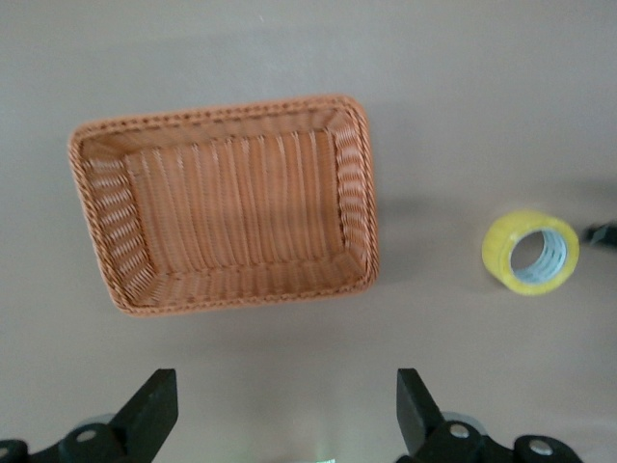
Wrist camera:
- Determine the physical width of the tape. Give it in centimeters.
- 12.2 centimeters
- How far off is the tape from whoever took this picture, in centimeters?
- 51.5 centimeters
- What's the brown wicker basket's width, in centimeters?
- 24.1 centimeters
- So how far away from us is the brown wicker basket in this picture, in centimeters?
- 49.7 centimeters
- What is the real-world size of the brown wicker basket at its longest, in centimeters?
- 33.7 centimeters
